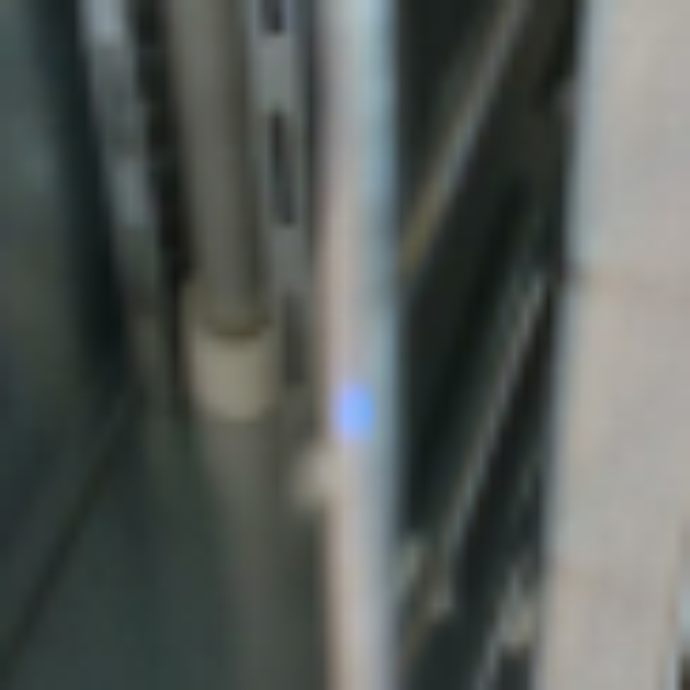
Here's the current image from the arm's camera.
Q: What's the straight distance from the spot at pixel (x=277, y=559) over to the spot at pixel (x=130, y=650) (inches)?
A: Estimated: 1 inch.
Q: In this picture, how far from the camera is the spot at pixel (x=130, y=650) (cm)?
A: Close to 20 centimetres.
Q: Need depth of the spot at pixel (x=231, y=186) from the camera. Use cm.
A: Roughly 21 centimetres.
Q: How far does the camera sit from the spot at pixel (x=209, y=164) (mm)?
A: Somewhere near 208 millimetres.
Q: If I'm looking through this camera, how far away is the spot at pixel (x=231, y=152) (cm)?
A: I'd estimate 21 centimetres.
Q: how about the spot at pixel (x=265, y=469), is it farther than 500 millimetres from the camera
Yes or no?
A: no
